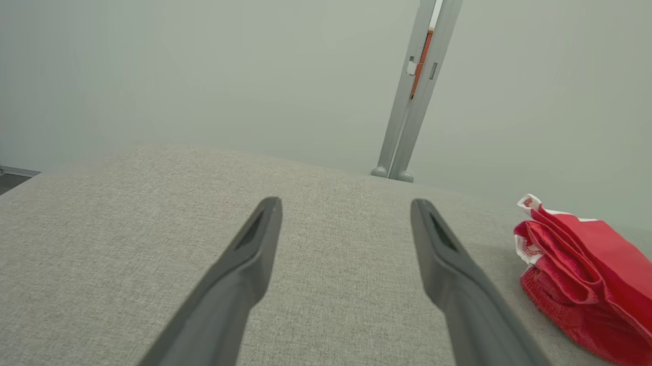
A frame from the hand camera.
The real-world distance between the garment at column 612, row 294 and point column 366, row 242 is approximately 7.6in.
distance from point column 105, row 307 to point column 148, row 137 is roughly 26.6in
How much farther point column 98, row 83 is than the garment at column 612, row 294 from the camera: 20.8in.
The vector from point column 495, row 334 to point column 54, row 16 has a length of 37.4in.
Seen from the camera, point column 105, row 307 lies at a depth of 8.5in.
Point column 98, row 83 and point column 173, row 266 sit about 27.4in from each other.
Point column 54, row 16 lies at roughly 26.7in from the camera.
